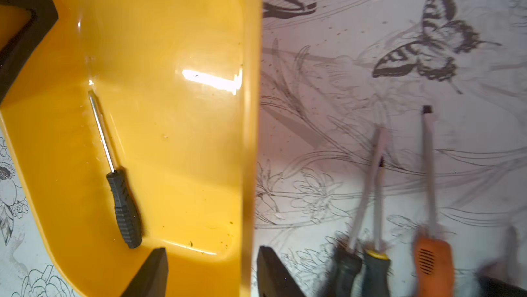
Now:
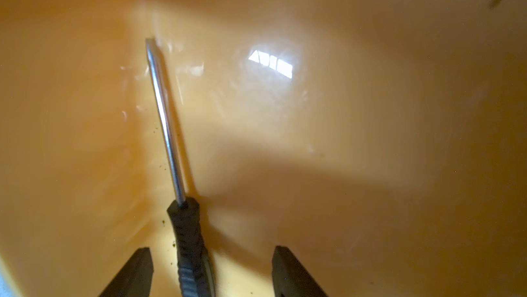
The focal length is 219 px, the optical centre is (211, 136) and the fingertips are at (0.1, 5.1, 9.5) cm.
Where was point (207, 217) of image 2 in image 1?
[127, 178]
